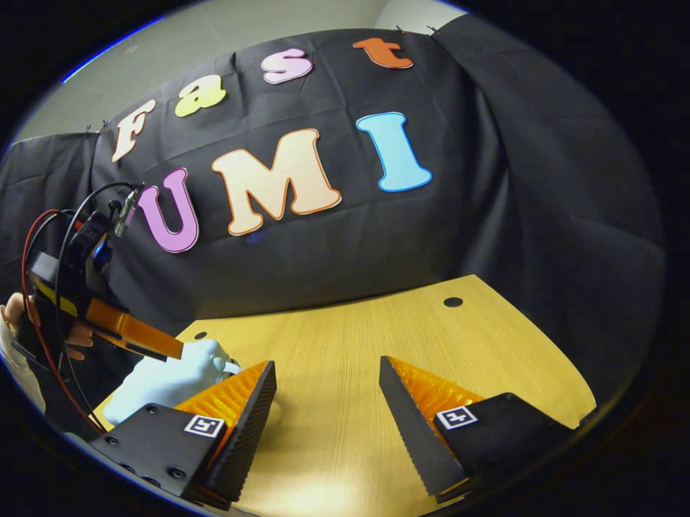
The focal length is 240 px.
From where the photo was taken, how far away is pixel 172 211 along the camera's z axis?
675mm

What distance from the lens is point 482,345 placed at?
1.407 feet

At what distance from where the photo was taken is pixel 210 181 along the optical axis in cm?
66.2

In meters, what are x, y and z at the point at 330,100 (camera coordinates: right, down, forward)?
(-0.034, -0.627, 0.628)

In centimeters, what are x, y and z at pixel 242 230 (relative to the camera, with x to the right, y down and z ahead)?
(-33.4, -10.9, 70.6)

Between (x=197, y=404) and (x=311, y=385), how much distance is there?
41.9 centimetres

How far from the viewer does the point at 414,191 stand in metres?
0.695

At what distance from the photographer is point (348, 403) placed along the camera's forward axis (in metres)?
0.363

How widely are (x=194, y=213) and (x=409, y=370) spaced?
822 millimetres

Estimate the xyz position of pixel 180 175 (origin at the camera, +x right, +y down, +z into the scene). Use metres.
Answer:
(-0.564, -0.340, 0.613)

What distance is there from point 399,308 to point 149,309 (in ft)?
3.647

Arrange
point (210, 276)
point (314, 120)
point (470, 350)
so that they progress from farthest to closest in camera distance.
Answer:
point (210, 276) > point (314, 120) > point (470, 350)

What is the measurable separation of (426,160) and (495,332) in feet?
2.018

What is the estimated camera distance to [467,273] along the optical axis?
78.6 centimetres

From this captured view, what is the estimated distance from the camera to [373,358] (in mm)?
489

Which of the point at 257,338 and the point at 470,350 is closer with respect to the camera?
the point at 470,350

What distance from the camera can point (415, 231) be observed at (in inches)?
28.66

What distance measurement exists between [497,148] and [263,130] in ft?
2.822

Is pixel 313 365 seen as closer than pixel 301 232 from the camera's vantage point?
Yes

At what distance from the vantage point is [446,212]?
0.717 meters

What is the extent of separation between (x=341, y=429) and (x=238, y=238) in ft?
2.239

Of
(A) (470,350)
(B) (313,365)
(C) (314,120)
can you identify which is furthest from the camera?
(C) (314,120)
